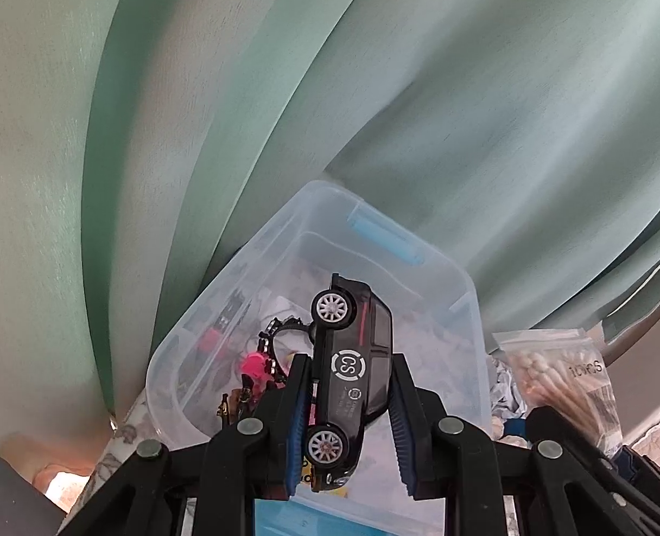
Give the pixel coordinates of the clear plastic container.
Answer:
[435,285]

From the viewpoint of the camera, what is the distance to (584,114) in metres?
0.268

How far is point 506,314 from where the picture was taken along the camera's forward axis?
457mm

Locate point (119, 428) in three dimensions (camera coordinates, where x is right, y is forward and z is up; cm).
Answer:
(-18.2, 21.9, -13.5)

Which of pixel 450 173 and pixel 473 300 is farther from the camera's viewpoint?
pixel 450 173

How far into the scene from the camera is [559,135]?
0.291 meters

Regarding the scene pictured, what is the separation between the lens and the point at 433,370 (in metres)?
0.296

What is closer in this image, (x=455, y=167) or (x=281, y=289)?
(x=455, y=167)

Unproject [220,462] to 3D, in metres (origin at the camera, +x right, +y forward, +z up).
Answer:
(-0.025, 0.063, -0.044)

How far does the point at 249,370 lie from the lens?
0.299 m

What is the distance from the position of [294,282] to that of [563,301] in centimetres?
39.9

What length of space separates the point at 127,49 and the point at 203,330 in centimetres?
15.0

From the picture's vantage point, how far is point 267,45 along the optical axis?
0.762 feet

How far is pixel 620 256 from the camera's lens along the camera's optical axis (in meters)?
0.351

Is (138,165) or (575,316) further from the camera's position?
(575,316)

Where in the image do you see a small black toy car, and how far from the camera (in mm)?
(349, 384), 93 mm

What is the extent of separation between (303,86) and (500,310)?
16.04 inches

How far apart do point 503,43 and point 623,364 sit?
1.847 feet

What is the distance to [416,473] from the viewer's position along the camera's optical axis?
6.4 centimetres
